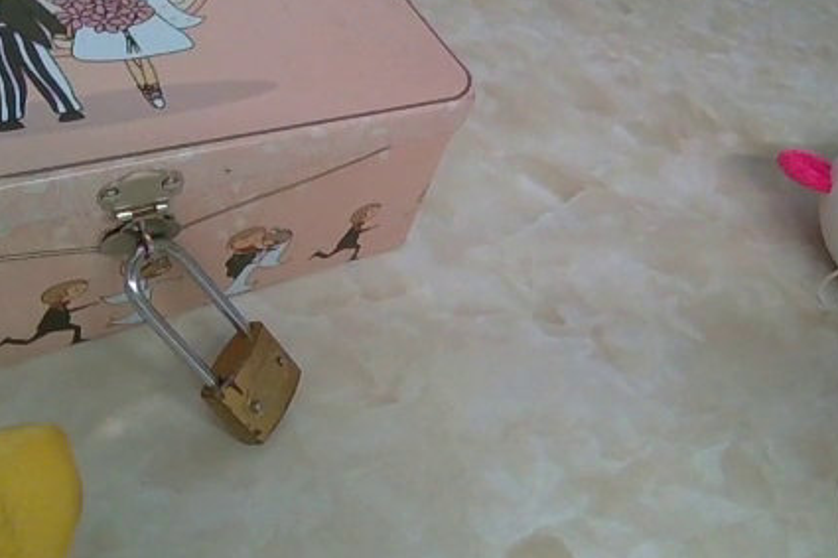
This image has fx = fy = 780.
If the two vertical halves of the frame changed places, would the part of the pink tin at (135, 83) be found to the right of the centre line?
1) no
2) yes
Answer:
2)
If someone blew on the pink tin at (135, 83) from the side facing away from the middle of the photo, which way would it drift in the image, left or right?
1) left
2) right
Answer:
2)
